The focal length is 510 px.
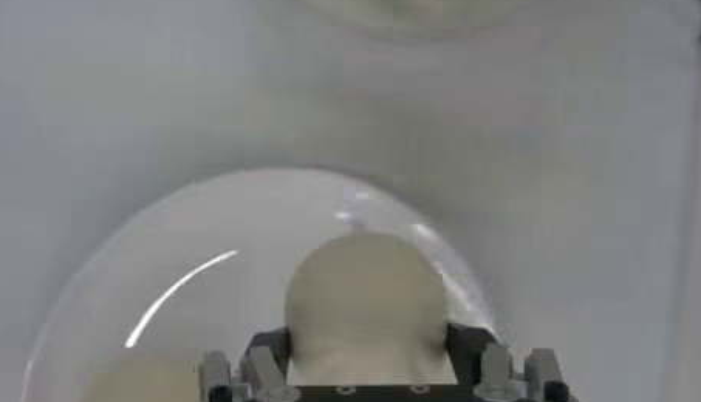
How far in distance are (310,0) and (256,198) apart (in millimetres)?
150

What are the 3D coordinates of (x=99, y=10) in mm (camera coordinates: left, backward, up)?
(166, -339, 126)

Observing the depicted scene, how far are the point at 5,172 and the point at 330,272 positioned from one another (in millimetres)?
229

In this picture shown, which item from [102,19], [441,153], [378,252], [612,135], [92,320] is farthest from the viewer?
[612,135]

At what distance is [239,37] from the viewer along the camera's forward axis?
0.361 m

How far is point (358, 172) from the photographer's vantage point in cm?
37.4

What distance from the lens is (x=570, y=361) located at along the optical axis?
0.406 metres

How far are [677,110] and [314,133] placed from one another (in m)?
0.326

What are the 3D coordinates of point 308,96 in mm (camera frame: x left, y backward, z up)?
(30, -370, 75)

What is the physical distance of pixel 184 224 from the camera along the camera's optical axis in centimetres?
32.3

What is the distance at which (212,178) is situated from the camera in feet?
1.057

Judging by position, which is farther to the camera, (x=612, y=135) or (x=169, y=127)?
(x=612, y=135)

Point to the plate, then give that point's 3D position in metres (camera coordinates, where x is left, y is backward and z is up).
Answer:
(220, 238), at (0.085, -0.334, -0.025)

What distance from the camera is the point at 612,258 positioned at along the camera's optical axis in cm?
42.2

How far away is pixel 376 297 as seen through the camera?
224 mm

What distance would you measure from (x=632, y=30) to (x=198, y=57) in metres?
0.363

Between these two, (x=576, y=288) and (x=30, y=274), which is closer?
(x=30, y=274)

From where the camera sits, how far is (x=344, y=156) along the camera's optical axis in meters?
0.373
